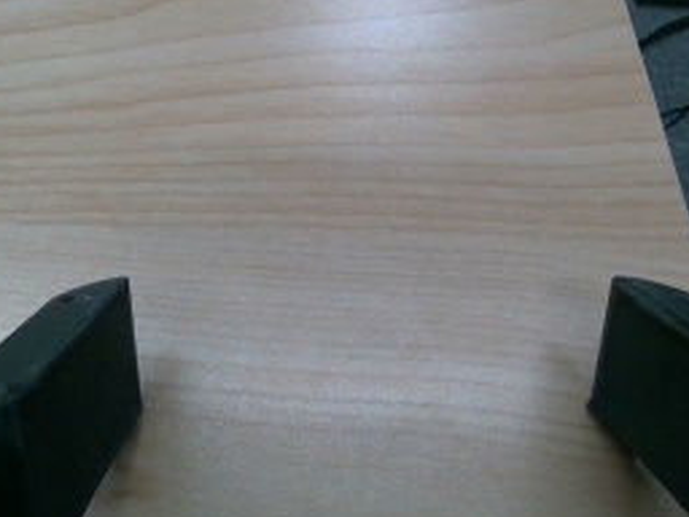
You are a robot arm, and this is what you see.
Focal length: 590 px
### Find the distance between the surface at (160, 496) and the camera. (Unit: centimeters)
About 9.3 centimeters.

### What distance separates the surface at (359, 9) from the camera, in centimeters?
That's 15.3 centimeters.

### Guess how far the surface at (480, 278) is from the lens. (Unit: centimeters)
I'd estimate 11.5 centimeters.

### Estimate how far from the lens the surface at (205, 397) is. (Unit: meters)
Roughly 0.101 meters from the viewpoint.

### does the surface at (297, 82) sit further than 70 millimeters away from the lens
Yes.

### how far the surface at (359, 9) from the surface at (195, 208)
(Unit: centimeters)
The distance is about 7.2 centimeters.

